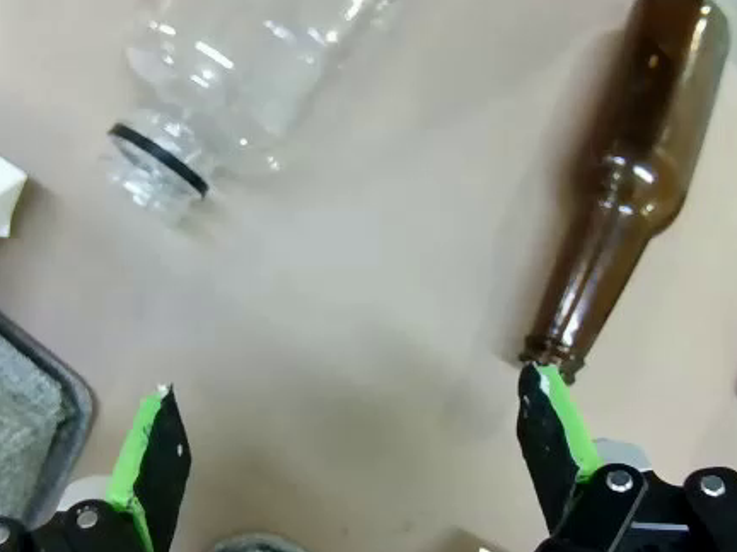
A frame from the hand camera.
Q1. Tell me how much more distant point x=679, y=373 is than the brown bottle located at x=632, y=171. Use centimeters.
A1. 3.9 centimetres

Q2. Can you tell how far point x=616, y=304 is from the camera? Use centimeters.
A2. 28.4 centimetres

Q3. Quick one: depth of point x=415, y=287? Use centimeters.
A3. 26.6 centimetres

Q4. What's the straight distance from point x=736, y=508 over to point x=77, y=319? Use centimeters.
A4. 23.7 centimetres

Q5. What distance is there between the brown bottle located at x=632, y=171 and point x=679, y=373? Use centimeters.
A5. 11.2 centimetres

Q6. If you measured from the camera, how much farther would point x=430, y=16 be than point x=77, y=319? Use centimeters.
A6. 4.3 centimetres

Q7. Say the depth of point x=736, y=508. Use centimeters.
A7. 8.8 centimetres

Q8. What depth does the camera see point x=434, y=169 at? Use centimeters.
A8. 27.3 centimetres

